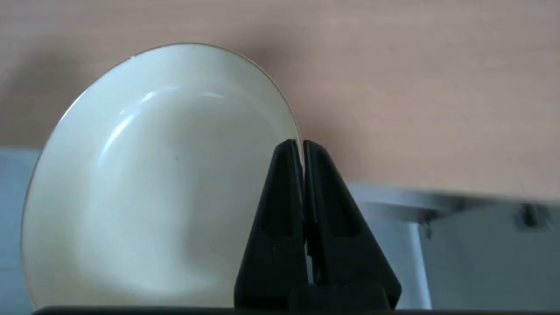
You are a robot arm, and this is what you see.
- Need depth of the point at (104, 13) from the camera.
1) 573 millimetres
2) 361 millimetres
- 2
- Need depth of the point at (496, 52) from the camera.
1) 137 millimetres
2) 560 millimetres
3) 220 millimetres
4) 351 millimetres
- 3
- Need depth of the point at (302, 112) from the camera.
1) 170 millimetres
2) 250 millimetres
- 2
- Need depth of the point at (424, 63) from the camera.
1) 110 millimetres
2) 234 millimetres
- 2
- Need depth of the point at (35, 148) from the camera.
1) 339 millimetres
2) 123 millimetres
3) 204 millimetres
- 1
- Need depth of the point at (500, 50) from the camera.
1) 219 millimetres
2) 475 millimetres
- 1
